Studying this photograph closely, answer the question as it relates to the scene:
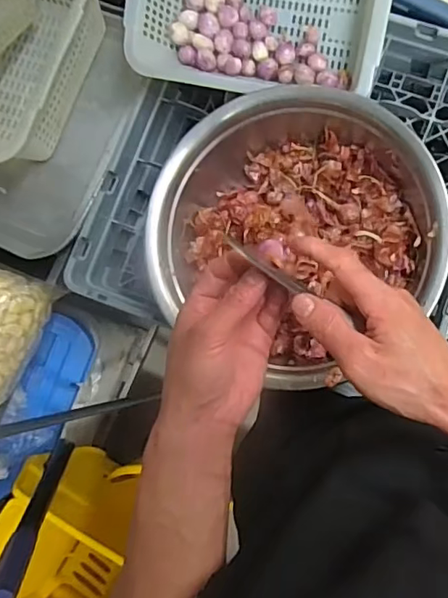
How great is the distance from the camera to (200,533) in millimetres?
377

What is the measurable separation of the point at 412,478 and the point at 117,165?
1.871 ft

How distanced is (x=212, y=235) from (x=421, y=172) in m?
0.261

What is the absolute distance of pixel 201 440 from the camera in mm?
375

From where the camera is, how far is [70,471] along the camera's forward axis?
94.0cm

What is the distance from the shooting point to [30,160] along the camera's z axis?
0.771 m

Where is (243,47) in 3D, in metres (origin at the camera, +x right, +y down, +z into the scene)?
(0.030, -0.340, 0.689)

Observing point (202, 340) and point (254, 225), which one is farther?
point (254, 225)

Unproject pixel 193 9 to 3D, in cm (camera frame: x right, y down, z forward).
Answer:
(-3.6, -39.6, 70.7)

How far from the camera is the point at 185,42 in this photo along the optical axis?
70.2 cm

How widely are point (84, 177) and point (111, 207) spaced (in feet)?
0.217

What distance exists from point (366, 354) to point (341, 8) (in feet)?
1.790

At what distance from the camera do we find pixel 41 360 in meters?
0.970

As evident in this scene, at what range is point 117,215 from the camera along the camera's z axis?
30.81 inches

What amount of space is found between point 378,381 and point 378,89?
1.921ft

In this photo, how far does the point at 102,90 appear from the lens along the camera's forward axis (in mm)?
795

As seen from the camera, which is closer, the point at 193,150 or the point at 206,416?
the point at 206,416

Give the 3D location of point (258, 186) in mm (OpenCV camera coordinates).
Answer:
(49, -146, 663)

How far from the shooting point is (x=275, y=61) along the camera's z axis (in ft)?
2.219

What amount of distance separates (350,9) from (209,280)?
47.6cm

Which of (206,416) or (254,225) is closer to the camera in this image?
(206,416)
